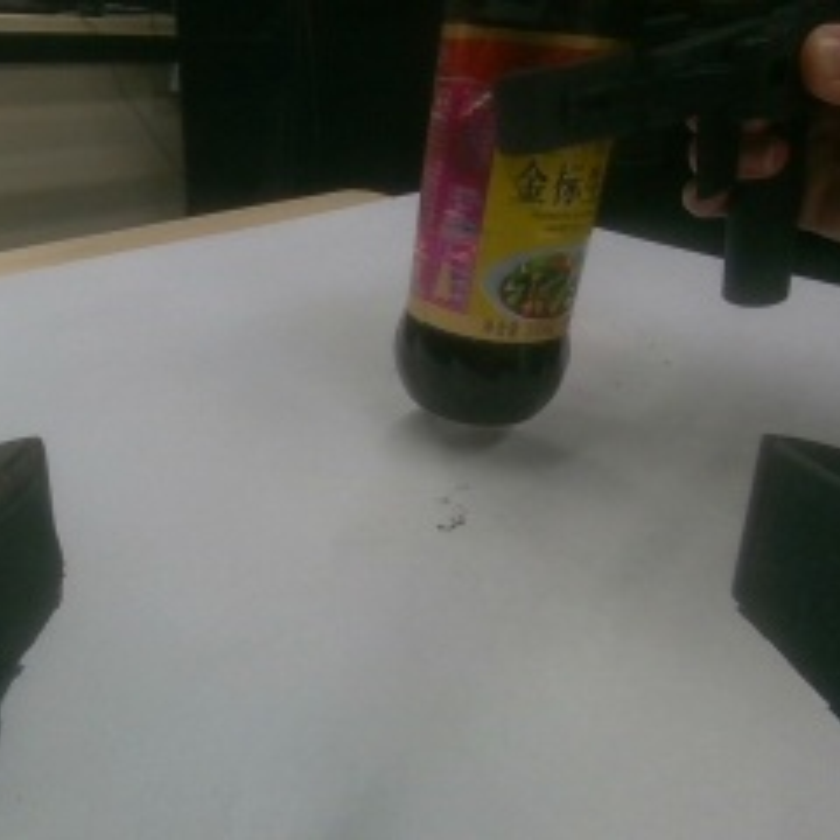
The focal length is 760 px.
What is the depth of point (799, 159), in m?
0.264
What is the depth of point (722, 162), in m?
0.248
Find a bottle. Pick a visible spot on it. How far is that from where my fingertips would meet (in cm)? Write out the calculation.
Where the fingertips would meet: pixel (387, 470), depth ≈ 11.4 cm
Bottle: pixel (509, 204), depth ≈ 24.6 cm
Forward = object depth - fingertip depth = 24.6 - 11.4 = 13.2 cm
Right of the fingertips ≈ 5.1 cm
Down from the fingertips ≈ -7.8 cm
Straight-line distance = √(forward² + right² + down²) = √(13.2² + 5.1² + (-7.8)²) = 16.2 cm
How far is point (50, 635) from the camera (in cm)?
20.6
